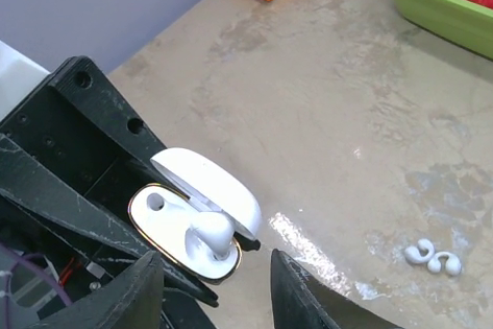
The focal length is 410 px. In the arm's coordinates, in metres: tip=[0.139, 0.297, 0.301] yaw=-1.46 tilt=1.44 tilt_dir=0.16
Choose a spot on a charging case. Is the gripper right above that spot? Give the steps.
Charging case: at (163, 211)
Where the gripper would land: (227, 274)
Error right in the image ≈ -0.023 m
Error up in the image ≈ 0.026 m
Image right, in the arm's axes = (cos(yaw), sin(yaw)) = (cos(-1.46), sin(-1.46)) = (0.111, -0.994)
Image up, in the arm's axes = (-sin(yaw), cos(yaw)) = (0.994, 0.111)
Move = error right * image right + error up * image up = -0.023 * (0.111, -0.994) + 0.026 * (0.994, 0.111) = (0.023, 0.026) m
New position = tip + move = (0.139, 0.297) + (0.023, 0.026) = (0.162, 0.323) m
Length of the move = sqrt(0.023^2 + 0.026^2) = 0.035 m
Lined up (within 0.02 m)? 0.035 >= 0.02, so no
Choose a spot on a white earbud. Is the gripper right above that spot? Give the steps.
White earbud: at (214, 229)
Where the gripper would land: (227, 274)
Error right in the image ≈ 0.001 m
Error up in the image ≈ 0.011 m
Image right, in the arm's axes = (cos(yaw), sin(yaw)) = (cos(-1.46), sin(-1.46)) = (0.111, -0.994)
Image up, in the arm's axes = (-sin(yaw), cos(yaw)) = (0.994, 0.111)
Move = error right * image right + error up * image up = 0.001 * (0.111, -0.994) + 0.011 * (0.994, 0.111) = (0.011, 0.000) m
New position = tip + move = (0.139, 0.297) + (0.011, 0.000) = (0.150, 0.297) m
Length of the move = sqrt(0.011^2 + 0.000^2) = 0.011 m
Lined up (within 0.02 m)? 0.011 < 0.02, so yes
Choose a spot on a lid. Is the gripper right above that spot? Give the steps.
Lid: at (212, 188)
Where the gripper would land: (227, 274)
Error right in the image ≈ 0.002 m
Error up in the image ≈ 0.026 m
Image right, in the arm's axes = (cos(yaw), sin(yaw)) = (cos(-1.46), sin(-1.46)) = (0.111, -0.994)
Image up, in the arm's axes = (-sin(yaw), cos(yaw)) = (0.994, 0.111)
Move = error right * image right + error up * image up = 0.002 * (0.111, -0.994) + 0.026 * (0.994, 0.111) = (0.026, 0.001) m
New position = tip + move = (0.139, 0.297) + (0.026, 0.001) = (0.165, 0.298) m
Length of the move = sqrt(0.026^2 + 0.001^2) = 0.026 m
Lined up (within 0.02 m)? 0.026 >= 0.02, so no
